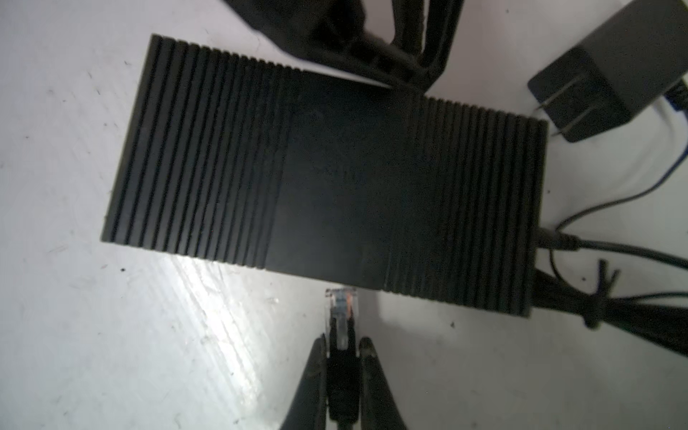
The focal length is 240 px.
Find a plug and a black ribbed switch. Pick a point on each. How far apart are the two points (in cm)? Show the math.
Plug: at (340, 309), depth ≈ 8.9 cm
Black ribbed switch: at (327, 175), depth ≈ 8.3 cm
Gap across the image ≈ 4.6 cm
Depth gap = 8.9 - 8.3 = 0.6 cm
Total distance = √(gap across the image² + depth gap²) = √(4.6² + 0.6²) = 4.6 cm
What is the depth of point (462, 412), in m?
0.10
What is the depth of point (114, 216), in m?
0.08
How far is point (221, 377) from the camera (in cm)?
9.9
